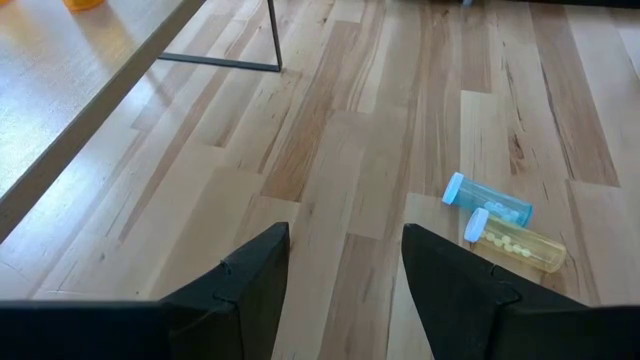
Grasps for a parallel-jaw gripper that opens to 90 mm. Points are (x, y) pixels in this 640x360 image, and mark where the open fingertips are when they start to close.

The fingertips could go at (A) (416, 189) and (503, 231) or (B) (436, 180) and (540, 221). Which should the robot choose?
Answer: B

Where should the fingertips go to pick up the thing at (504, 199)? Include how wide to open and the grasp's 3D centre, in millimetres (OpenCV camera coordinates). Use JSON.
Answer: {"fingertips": [[449, 233], [539, 218]], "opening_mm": 73, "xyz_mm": [134, 34, 251]}

